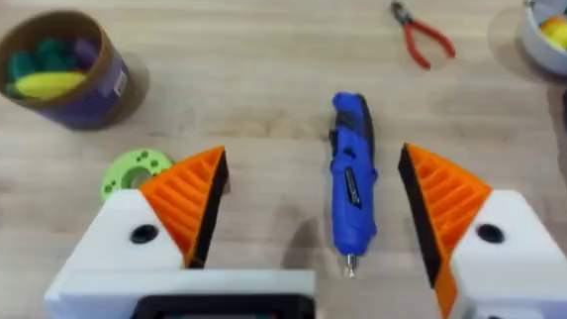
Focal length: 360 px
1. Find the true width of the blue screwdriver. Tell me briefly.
Just about 47 millimetres.
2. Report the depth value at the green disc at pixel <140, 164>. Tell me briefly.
I'd say 449 millimetres.
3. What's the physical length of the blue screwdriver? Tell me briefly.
I'd put the blue screwdriver at 207 millimetres.
